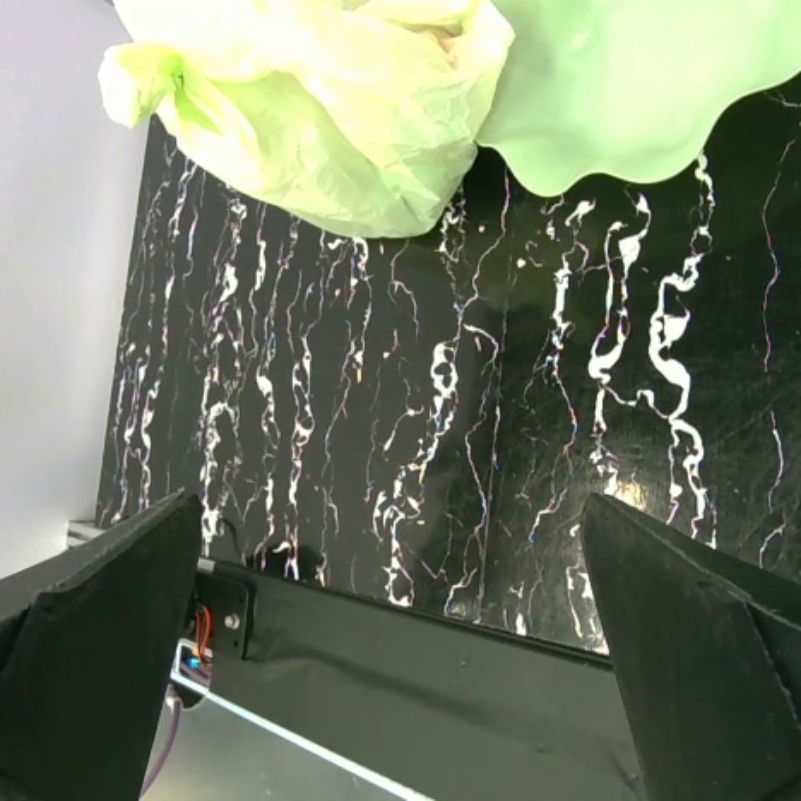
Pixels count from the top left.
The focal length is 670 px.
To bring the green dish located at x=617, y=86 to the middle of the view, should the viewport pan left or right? right
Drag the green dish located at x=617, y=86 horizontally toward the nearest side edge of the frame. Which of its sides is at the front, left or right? right
